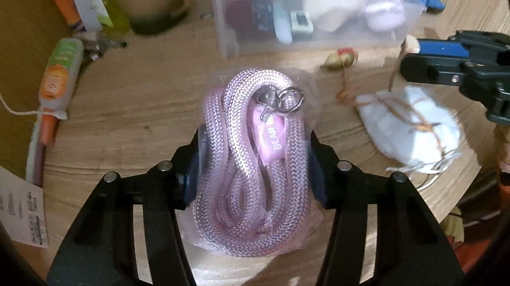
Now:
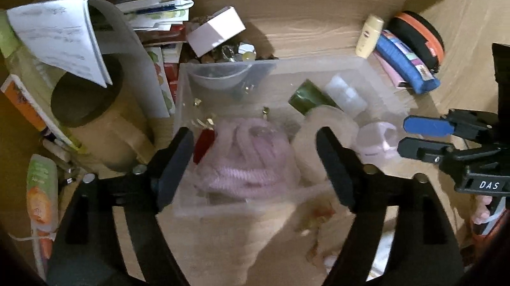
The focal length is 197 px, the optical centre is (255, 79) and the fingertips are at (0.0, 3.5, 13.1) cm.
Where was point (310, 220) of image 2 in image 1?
[334, 63]
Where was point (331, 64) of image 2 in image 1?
out of view
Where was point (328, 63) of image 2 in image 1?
out of view
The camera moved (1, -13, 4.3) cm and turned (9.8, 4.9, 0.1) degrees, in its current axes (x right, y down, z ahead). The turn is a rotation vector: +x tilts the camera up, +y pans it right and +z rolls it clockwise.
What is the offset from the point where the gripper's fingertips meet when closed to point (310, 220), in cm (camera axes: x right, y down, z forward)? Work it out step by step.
In image 1: (334, 63)
Lens distortion: too large to triangulate
Depth by eye ≈ 15.3 cm
Right of the camera ≈ 5.5 cm
Down from the camera ≈ 14.1 cm
Offset = (right, down, depth) − fingertips = (5.5, 14.1, 15.3) − (0.0, 3.5, 13.1) = (5.5, 10.6, 2.2) cm
Is that point where the fingertips would close? no
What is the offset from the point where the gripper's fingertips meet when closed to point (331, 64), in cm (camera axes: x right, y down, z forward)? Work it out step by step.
In image 1: out of view, so can't triangulate
Depth by eye ≈ 25.8 cm
Right of the camera ≈ 10.6 cm
Down from the camera ≈ -2.1 cm
Offset = (right, down, depth) − fingertips = (10.6, -2.1, 25.8) − (0.0, 3.5, 13.1) = (10.6, -5.6, 12.7) cm
Is that point where the fingertips would close? no
